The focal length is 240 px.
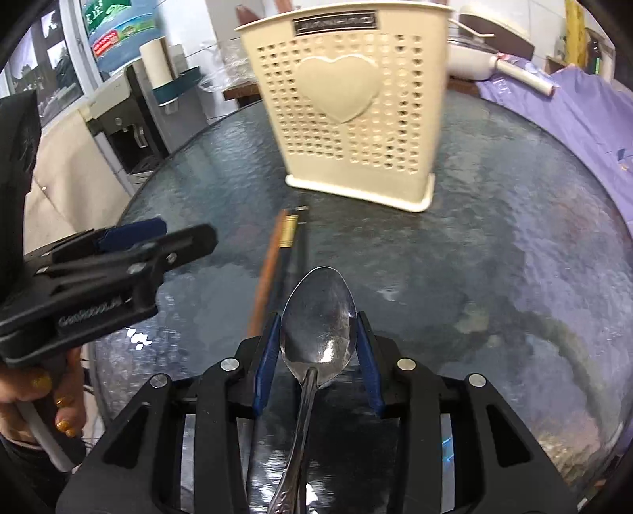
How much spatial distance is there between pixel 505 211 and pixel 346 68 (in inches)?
7.06

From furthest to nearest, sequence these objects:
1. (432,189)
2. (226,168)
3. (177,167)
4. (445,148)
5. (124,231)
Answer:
(177,167)
(226,168)
(445,148)
(432,189)
(124,231)

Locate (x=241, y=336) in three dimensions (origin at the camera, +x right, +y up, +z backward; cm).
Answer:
(-4.9, -5.1, -14.7)

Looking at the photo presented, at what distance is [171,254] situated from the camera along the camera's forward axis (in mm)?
106

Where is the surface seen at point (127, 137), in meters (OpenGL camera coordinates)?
(-0.719, 0.452, -0.631)

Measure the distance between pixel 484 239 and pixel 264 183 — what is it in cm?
21.2

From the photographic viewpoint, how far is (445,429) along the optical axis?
92 millimetres

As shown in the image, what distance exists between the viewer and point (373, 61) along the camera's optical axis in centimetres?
10.3

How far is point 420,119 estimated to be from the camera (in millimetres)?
121

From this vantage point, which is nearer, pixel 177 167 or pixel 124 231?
pixel 124 231

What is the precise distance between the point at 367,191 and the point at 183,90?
75.0cm

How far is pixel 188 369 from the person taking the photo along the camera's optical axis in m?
0.136

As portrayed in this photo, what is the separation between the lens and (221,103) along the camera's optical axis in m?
0.733

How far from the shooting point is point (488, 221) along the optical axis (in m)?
0.168

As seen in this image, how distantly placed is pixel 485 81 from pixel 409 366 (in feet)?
2.535

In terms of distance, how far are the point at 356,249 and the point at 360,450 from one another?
0.131 metres

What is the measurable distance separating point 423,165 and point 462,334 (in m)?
0.115

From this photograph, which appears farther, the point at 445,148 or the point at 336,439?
the point at 445,148

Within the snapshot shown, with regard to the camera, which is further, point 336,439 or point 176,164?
point 176,164

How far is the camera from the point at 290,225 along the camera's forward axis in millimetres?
191

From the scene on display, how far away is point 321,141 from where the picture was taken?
0.567ft

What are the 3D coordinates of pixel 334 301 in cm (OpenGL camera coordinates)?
(0.9, -2.1, -11.5)

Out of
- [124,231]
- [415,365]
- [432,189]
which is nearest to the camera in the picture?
[415,365]
